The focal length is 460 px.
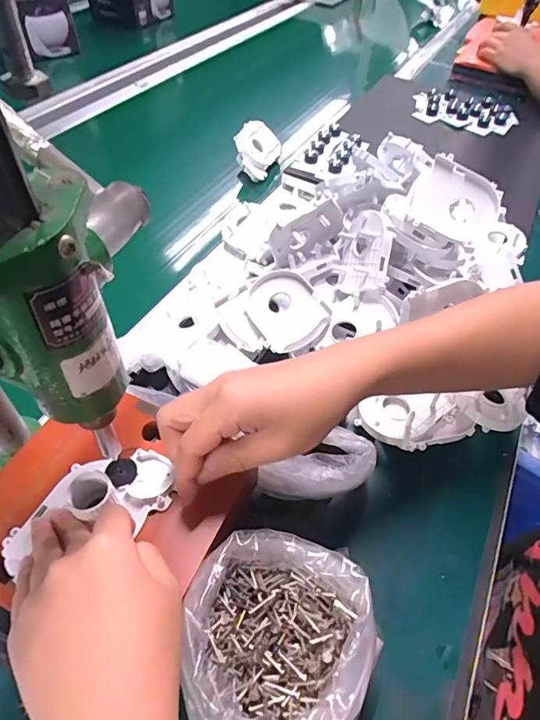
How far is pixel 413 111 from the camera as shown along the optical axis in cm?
86.6

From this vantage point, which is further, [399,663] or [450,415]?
[450,415]

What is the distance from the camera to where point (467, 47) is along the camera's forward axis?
1071 millimetres

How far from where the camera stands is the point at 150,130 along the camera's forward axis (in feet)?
5.02

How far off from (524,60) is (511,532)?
0.84 m

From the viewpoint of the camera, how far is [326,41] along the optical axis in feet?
5.11

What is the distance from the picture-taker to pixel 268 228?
1.904 feet

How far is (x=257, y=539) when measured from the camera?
27.8 cm

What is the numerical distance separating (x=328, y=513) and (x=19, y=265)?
28.9cm

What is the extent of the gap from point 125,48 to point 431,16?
786 mm

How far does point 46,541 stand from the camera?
0.864 feet

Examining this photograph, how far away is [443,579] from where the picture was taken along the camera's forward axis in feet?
1.13

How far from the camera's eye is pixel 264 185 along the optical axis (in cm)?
69.9

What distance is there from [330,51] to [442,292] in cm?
154.0

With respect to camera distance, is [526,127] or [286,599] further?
[526,127]

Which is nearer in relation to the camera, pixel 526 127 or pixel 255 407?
pixel 255 407

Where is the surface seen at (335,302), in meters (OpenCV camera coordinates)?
(0.069, -0.060, 0.482)

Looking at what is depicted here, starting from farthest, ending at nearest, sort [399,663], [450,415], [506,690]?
[450,415] > [399,663] > [506,690]

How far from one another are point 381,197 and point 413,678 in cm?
43.2

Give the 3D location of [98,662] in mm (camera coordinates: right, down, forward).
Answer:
(-69, 122, 185)

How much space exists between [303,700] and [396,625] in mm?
115

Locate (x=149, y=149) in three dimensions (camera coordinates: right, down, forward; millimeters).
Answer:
(-420, -733, 1601)

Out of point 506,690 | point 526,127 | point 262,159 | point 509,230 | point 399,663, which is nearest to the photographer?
point 506,690
